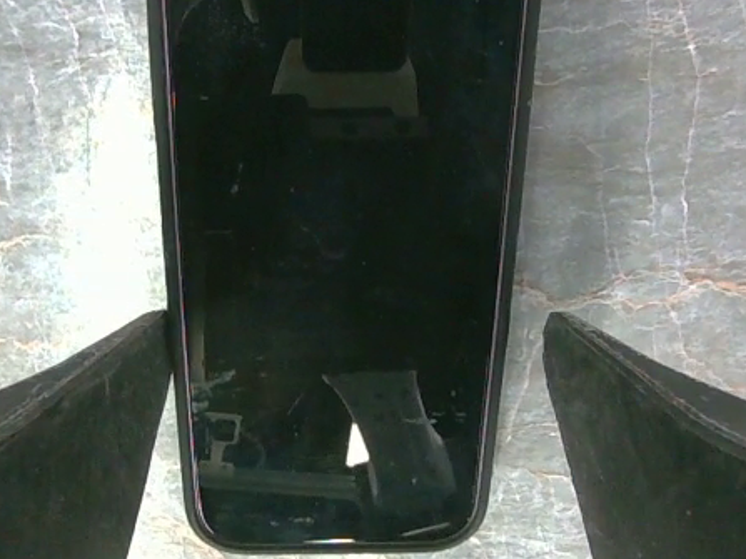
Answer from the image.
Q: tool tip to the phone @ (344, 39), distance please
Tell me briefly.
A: It measures 6.2 centimeters.
